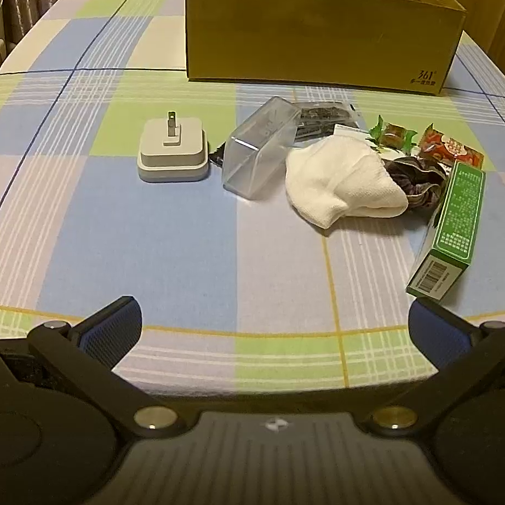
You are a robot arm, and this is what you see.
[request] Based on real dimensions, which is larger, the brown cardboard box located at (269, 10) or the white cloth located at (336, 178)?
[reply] brown cardboard box
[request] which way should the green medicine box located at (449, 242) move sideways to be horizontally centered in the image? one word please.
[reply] left
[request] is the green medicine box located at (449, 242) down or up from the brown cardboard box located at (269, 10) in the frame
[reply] down
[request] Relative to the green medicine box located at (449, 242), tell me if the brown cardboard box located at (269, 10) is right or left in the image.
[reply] left
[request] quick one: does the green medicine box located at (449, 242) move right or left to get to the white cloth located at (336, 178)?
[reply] left
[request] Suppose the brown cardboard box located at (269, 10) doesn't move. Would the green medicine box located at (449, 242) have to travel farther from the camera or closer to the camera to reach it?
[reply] farther
